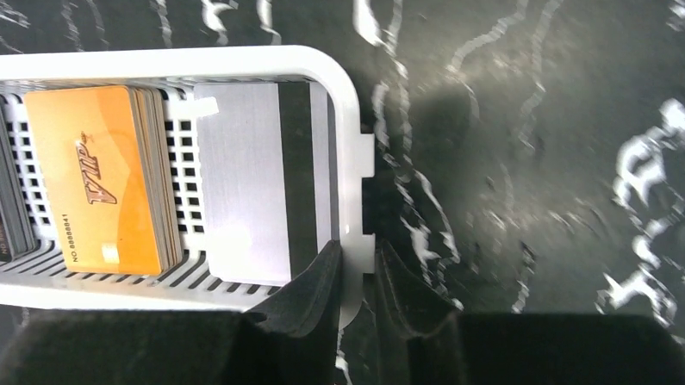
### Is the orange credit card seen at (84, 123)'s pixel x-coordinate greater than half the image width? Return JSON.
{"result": "no"}

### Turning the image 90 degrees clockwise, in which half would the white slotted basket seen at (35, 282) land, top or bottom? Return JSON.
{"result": "top"}

